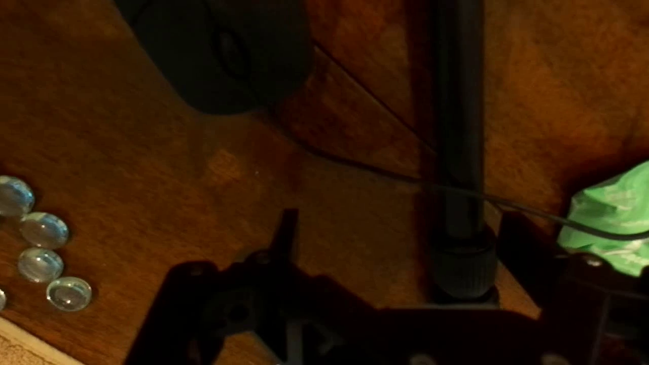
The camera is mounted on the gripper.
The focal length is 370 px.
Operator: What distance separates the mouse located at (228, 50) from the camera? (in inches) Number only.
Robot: 5.0
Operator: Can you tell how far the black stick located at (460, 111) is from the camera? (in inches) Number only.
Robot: 6.2
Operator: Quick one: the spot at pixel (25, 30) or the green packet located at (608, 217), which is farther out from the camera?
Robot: green packet located at (608, 217)
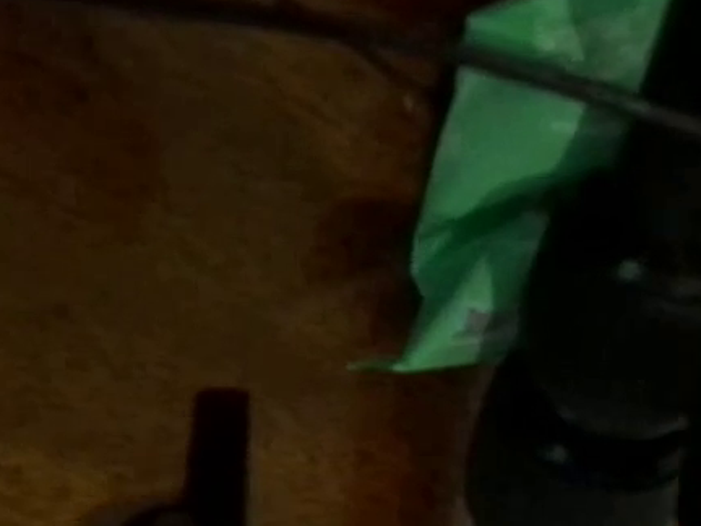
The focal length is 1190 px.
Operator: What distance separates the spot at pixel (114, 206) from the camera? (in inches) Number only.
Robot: 7.1
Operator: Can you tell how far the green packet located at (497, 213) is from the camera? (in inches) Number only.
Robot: 7.3
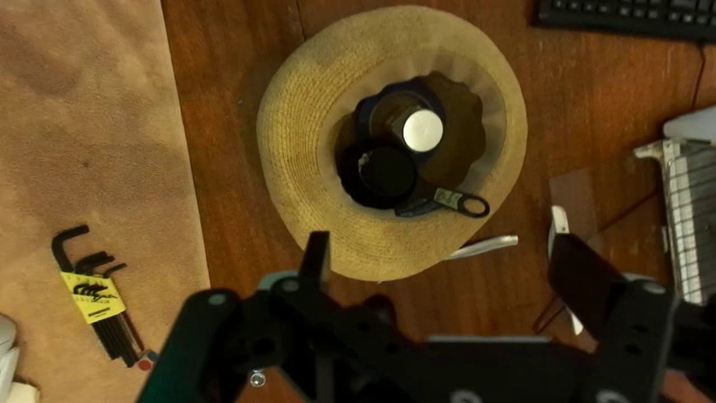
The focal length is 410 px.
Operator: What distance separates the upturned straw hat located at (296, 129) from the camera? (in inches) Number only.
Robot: 16.2
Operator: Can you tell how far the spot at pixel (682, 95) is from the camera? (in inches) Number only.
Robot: 21.5
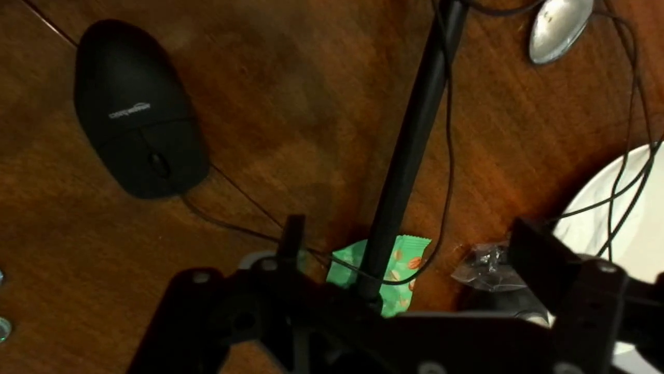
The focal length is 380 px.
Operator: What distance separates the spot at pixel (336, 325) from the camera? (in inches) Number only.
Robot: 3.3
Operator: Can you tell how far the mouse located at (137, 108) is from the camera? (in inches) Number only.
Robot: 8.2
